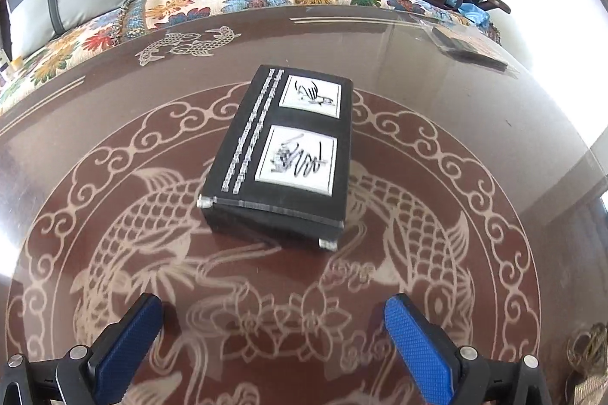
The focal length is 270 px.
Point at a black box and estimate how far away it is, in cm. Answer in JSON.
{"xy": [277, 175], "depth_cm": 10.3}
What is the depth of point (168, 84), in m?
0.190
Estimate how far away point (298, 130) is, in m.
0.114
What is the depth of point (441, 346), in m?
0.067
